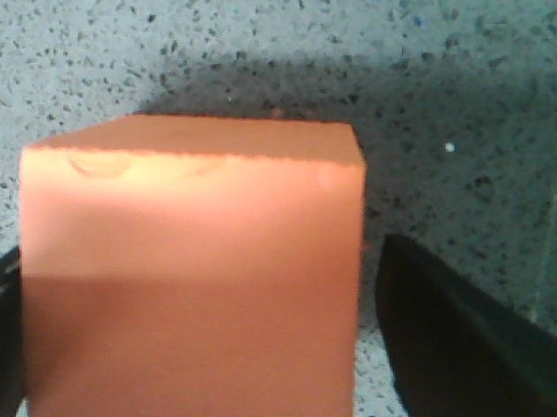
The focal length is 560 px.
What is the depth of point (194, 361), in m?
0.097
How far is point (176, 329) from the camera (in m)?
0.097
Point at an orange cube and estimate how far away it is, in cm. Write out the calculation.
Position in the image: (190, 268)
Opposite edges: (22, 265), (360, 265)
Span in the image = 360 - 22 = 338 px
True span ≈ 5.8 cm
Depth = focal length × true span / span in the image = 560 × 5.8 / 338 = 9.6 cm
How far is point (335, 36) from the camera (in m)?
0.146
